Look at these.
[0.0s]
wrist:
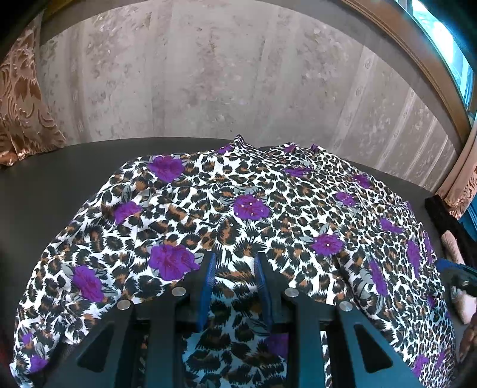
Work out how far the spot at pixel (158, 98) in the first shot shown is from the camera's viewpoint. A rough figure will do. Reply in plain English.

Along the camera's viewing axis, the spot at pixel (158, 98) in the first shot shown is 25 cm out.

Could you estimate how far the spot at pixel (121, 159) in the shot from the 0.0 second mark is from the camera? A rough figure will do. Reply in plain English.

The distance from the camera to the spot at pixel (121, 159) in the shot from the 0.0 second mark is 23 cm.

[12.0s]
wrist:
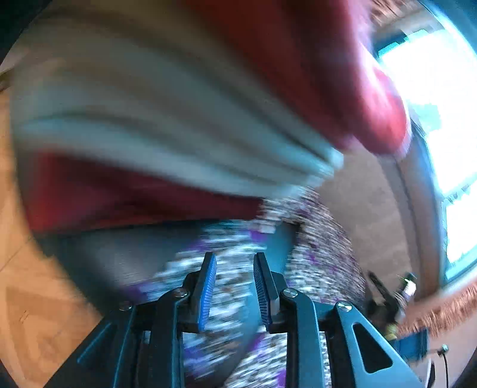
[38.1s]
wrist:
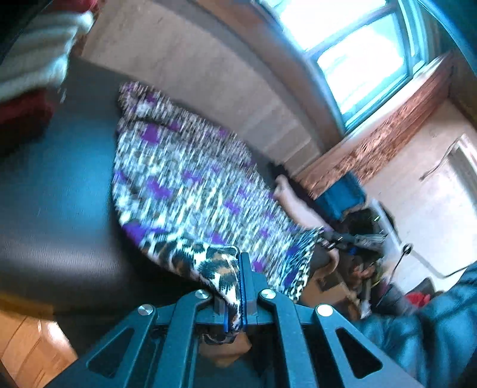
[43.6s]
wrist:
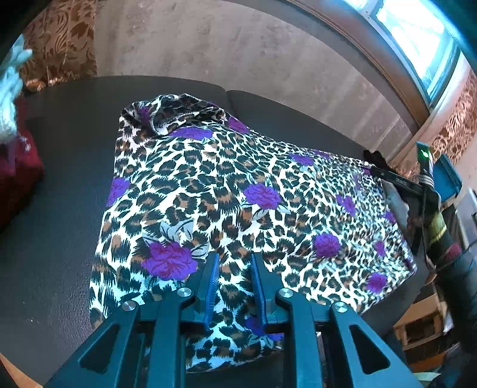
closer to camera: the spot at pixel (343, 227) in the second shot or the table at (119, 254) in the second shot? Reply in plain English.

Between the spot at pixel (343, 227) in the second shot and the table at (119, 254) in the second shot, the lens is nearest to the table at (119, 254) in the second shot.

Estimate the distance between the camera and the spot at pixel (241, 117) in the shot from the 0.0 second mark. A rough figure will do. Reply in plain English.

The distance from the camera to the spot at pixel (241, 117) in the shot from the 0.0 second mark is 30 cm.

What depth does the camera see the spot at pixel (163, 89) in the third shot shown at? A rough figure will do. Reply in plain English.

The image puts the spot at pixel (163, 89) in the third shot shown at a depth of 50 cm.

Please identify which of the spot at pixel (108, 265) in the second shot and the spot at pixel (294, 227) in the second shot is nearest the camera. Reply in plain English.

Between the spot at pixel (108, 265) in the second shot and the spot at pixel (294, 227) in the second shot, the one more in the foreground is the spot at pixel (108, 265) in the second shot.

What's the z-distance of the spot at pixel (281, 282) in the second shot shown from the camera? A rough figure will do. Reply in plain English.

Along the camera's viewing axis, the spot at pixel (281, 282) in the second shot shown is 9 cm out.

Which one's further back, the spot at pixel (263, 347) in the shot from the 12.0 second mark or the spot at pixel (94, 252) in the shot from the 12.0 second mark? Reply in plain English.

Between the spot at pixel (263, 347) in the shot from the 12.0 second mark and the spot at pixel (94, 252) in the shot from the 12.0 second mark, the more distant from the lens is the spot at pixel (263, 347) in the shot from the 12.0 second mark.

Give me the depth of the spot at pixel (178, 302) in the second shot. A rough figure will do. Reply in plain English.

The camera depth at the spot at pixel (178, 302) in the second shot is 7 cm.

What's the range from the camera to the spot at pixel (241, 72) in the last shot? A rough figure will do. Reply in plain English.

Looking through the camera, the spot at pixel (241, 72) in the last shot is about 39 cm away.

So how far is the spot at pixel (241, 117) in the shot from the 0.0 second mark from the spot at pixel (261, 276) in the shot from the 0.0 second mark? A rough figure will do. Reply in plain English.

Going straight from the spot at pixel (241, 117) in the shot from the 0.0 second mark to the spot at pixel (261, 276) in the shot from the 0.0 second mark covers 28 cm.

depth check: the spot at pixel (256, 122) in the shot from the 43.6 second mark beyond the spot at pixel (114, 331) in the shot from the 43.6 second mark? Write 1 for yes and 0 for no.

1

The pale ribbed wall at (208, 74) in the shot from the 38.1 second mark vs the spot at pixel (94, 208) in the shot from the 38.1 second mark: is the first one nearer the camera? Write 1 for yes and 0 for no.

0

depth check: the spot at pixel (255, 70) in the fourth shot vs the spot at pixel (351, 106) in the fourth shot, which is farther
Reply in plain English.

Comparing the spot at pixel (255, 70) in the fourth shot with the spot at pixel (351, 106) in the fourth shot, the object at greater depth is the spot at pixel (351, 106) in the fourth shot.

